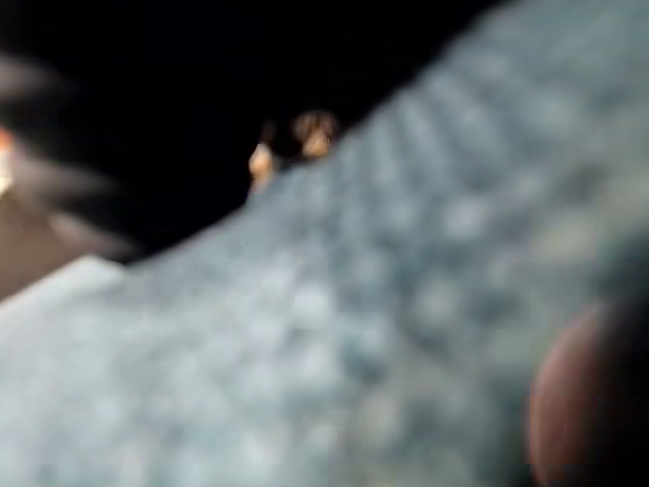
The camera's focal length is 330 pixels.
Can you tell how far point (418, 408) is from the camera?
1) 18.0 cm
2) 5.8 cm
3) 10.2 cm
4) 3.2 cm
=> 4) 3.2 cm
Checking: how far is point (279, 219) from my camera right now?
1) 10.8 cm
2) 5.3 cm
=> 2) 5.3 cm
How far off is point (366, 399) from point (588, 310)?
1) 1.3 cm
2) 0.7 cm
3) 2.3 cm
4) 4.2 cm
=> 3) 2.3 cm
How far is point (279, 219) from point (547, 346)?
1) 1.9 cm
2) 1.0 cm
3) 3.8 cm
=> 3) 3.8 cm
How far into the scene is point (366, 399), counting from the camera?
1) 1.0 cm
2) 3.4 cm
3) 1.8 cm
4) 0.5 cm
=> 2) 3.4 cm
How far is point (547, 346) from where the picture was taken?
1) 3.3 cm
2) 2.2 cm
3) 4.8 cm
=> 1) 3.3 cm
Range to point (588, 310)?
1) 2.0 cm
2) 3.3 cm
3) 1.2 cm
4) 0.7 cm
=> 2) 3.3 cm
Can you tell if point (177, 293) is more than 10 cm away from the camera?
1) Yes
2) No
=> 2) No
